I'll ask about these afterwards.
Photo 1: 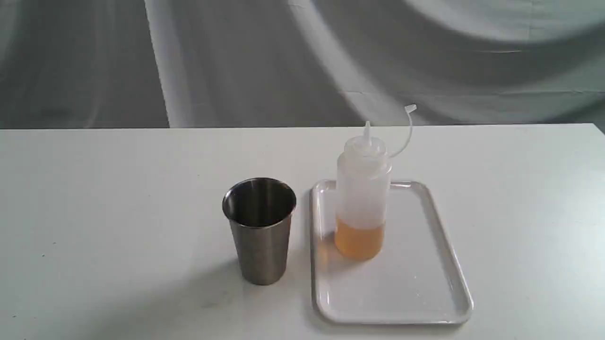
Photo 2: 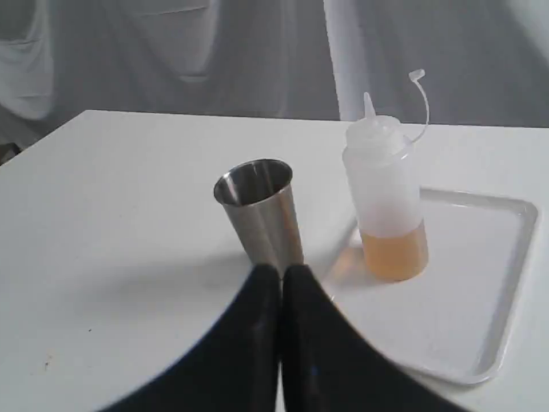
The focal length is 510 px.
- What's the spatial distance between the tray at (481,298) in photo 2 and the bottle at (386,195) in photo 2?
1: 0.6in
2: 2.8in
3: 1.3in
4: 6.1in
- 4
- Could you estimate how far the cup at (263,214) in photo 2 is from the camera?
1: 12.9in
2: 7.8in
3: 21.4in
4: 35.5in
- 3
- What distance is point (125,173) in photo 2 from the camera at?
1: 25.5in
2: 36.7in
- 2
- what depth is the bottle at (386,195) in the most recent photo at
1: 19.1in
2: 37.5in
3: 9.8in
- 1
